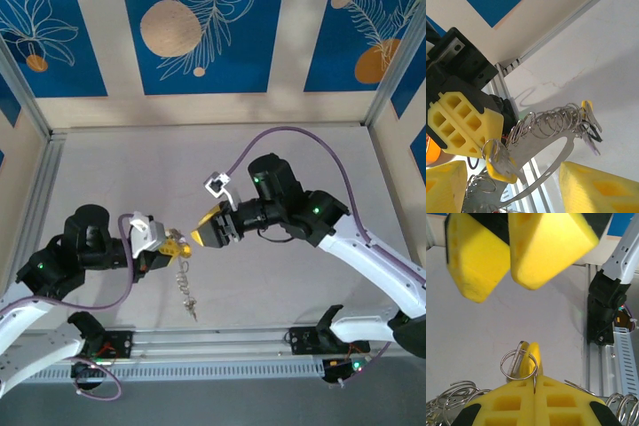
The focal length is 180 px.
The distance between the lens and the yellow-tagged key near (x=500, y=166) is 13.9 cm.
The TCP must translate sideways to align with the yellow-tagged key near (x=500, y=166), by 1.0 cm to the left.
